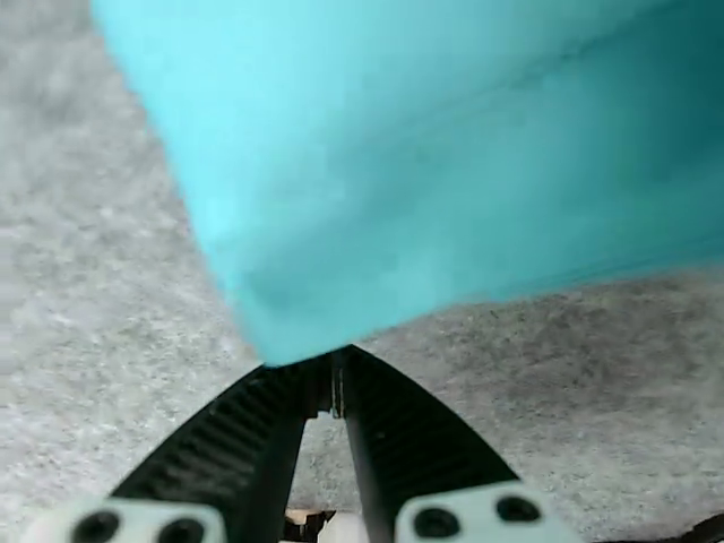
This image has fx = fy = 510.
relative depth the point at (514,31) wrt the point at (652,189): -2 centimeters
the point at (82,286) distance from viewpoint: 14 centimeters
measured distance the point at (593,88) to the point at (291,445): 10 centimeters
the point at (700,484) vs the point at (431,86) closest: the point at (431,86)
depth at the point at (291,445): 11 centimeters
